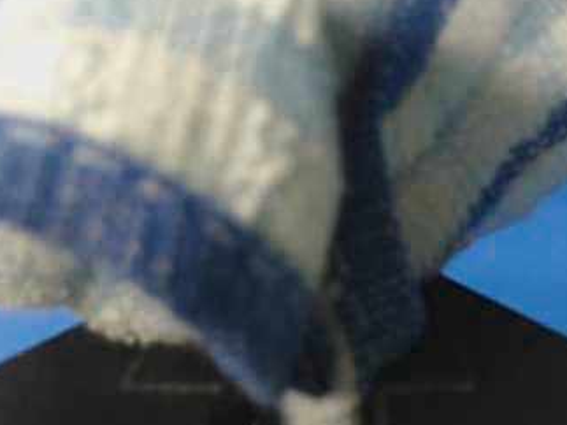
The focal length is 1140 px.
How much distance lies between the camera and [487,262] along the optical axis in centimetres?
45.9

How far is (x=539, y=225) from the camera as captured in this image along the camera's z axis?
47.2 centimetres

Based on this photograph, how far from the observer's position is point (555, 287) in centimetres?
45.0

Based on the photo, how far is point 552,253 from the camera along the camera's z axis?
0.46m

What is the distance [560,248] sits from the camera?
0.46 metres
